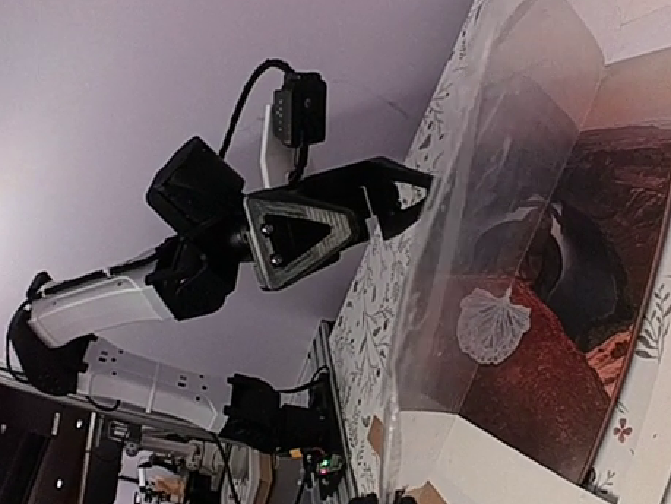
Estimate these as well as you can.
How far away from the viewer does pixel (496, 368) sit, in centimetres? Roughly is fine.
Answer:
34 centimetres
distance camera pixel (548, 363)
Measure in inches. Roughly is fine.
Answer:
11 inches
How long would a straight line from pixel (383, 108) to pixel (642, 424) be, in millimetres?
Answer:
574 millimetres
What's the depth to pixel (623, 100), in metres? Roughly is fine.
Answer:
0.28 metres
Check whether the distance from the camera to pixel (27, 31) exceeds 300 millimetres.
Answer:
Yes
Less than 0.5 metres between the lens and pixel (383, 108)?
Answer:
No
